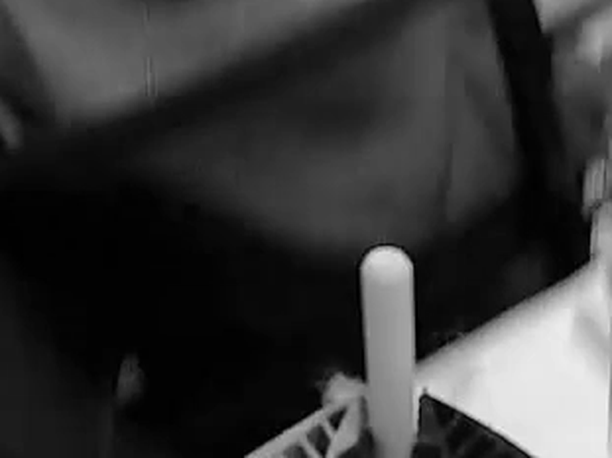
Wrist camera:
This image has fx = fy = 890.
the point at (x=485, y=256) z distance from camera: 817 millimetres
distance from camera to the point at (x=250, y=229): 741 millimetres
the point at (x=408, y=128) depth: 723 millimetres
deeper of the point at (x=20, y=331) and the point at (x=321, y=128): the point at (x=20, y=331)
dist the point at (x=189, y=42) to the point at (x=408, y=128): 204 millimetres
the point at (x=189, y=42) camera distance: 783 millimetres
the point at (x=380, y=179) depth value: 740 millimetres
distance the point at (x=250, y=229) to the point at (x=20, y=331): 661 millimetres
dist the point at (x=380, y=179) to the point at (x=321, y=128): 75 millimetres
